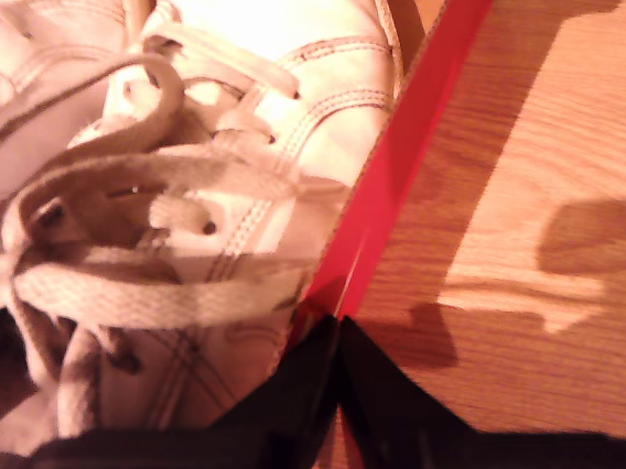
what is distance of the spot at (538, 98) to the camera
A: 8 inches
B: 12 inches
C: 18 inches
A
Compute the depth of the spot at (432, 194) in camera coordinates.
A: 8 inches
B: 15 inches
A
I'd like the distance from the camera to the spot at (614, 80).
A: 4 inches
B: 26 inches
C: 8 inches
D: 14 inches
C
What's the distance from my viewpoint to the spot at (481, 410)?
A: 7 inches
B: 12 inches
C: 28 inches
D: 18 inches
A
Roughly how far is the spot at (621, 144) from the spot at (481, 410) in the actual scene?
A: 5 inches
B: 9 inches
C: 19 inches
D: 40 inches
A
